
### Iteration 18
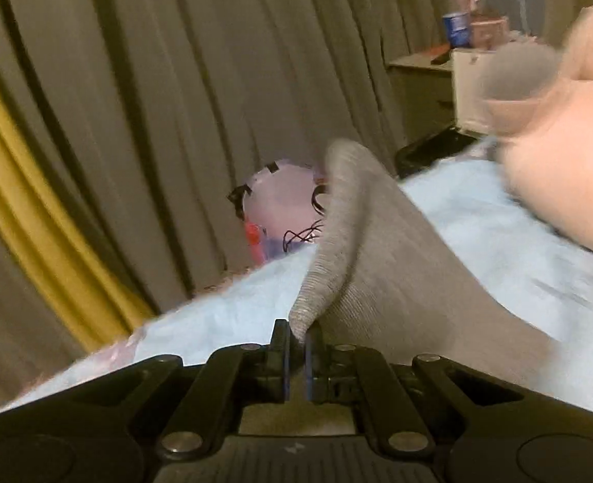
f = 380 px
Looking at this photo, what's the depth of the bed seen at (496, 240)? 12.5 in.
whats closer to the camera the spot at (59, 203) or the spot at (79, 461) The spot at (79, 461).
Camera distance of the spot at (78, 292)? 37.4 in.
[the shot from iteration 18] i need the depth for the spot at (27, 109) 29.7 in.
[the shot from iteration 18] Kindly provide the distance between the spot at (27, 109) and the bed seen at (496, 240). 40.1 in.

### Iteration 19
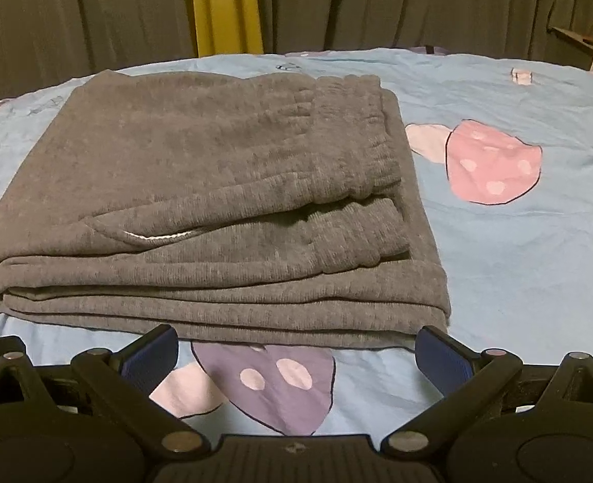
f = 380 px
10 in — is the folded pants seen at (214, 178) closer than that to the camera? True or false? True.
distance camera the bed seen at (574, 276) 8.9 in.
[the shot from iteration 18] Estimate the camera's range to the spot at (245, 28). 36.5 in.
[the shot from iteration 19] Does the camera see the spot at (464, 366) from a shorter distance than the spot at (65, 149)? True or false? True.
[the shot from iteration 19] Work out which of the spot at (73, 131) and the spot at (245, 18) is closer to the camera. The spot at (73, 131).
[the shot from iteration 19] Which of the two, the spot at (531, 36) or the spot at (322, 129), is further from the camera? The spot at (531, 36).
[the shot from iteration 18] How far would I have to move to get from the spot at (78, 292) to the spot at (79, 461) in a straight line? 42.4 in.
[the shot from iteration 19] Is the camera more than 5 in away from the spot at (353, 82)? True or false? True.
